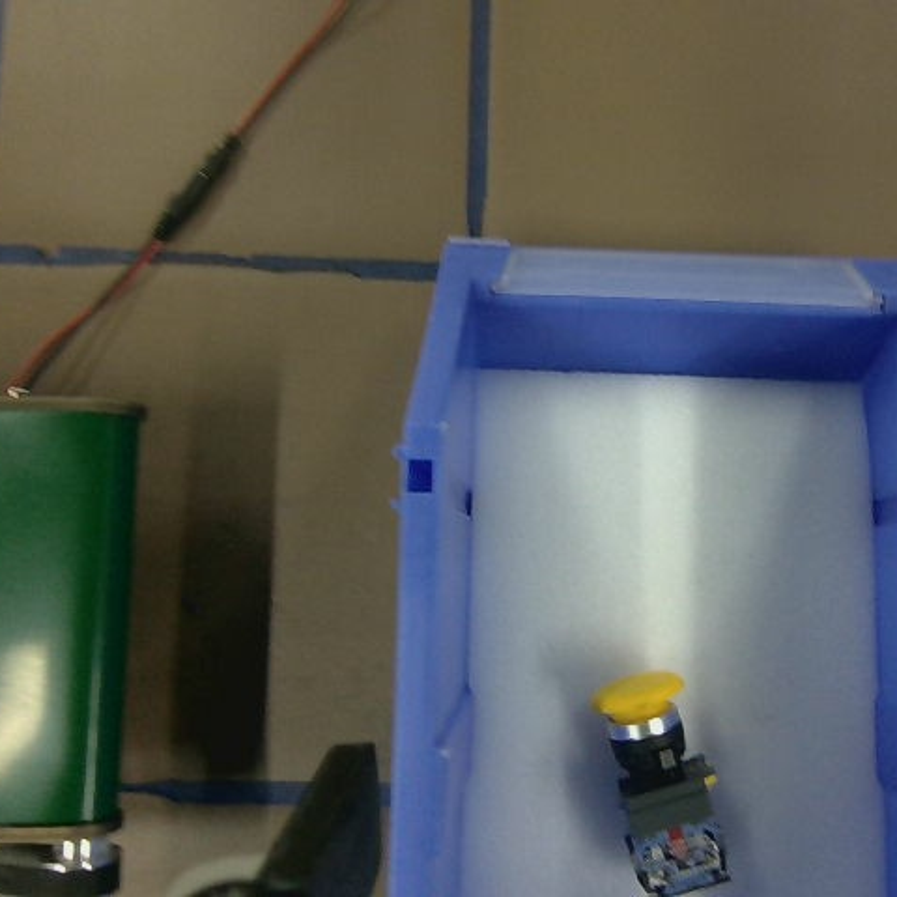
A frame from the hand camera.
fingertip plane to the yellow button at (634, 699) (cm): 16.9
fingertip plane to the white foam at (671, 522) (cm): 21.8
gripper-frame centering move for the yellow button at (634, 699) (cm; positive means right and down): 1.1, 5.8
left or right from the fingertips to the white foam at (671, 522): right
